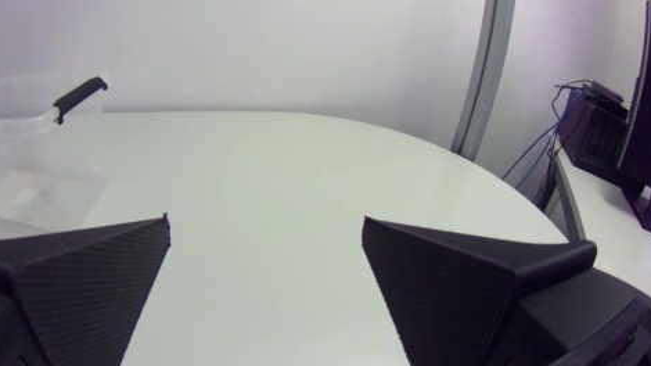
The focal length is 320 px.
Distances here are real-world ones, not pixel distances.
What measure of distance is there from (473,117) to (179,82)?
27.20 inches

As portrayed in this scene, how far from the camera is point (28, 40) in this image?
1.490ft

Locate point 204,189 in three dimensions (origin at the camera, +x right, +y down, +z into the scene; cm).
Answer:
(-18.5, 1.2, 45.9)

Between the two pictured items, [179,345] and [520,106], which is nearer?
[179,345]

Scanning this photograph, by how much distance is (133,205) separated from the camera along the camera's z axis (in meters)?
0.393

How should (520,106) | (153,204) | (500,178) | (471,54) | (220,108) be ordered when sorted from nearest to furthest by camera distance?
(153,204) < (220,108) < (471,54) < (520,106) < (500,178)

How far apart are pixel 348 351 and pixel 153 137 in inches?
20.86

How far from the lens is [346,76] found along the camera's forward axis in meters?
0.768

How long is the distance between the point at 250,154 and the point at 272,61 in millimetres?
267

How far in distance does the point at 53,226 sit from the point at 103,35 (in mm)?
486

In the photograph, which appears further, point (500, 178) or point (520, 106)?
point (500, 178)

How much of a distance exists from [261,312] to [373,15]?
690 mm

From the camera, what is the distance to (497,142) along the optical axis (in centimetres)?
103.8

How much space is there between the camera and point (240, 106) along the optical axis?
0.734 m

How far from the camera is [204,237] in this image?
37.7 centimetres

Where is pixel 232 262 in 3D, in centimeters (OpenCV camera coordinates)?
(-10.7, 9.6, 35.4)

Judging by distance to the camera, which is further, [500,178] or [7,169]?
[500,178]

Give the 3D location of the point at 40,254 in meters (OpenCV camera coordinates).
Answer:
(-0.050, 0.015, 0.039)

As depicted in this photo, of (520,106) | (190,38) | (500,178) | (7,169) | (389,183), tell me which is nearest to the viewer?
(7,169)

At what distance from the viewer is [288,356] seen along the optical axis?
26.9 cm

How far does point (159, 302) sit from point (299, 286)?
6.09 inches

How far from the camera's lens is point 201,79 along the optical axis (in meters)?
0.668

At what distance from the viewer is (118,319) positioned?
6.2cm
